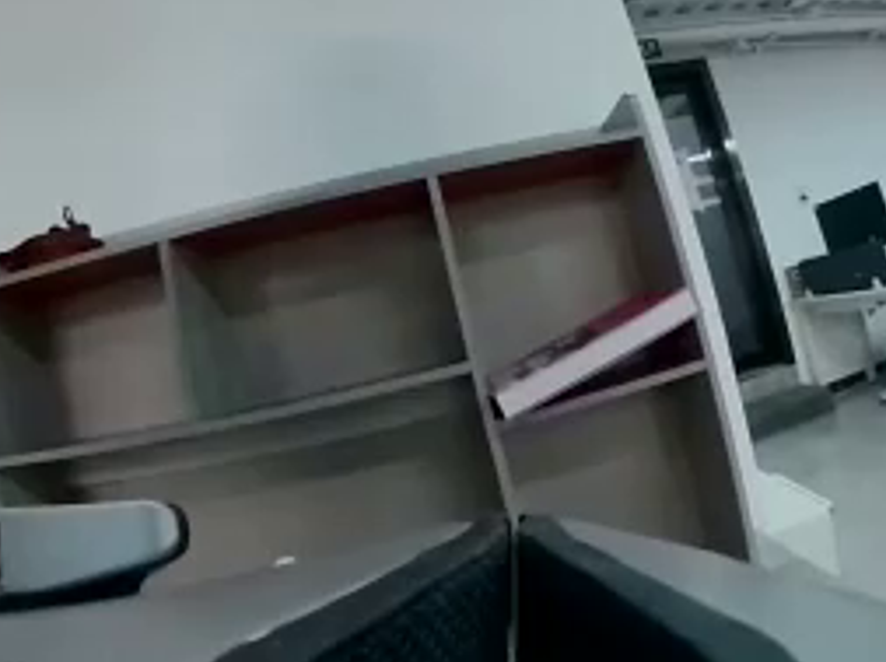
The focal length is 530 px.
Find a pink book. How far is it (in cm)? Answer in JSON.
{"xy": [639, 320], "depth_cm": 53.9}
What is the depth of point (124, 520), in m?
0.175
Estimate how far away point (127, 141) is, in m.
0.657
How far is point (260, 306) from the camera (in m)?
0.648
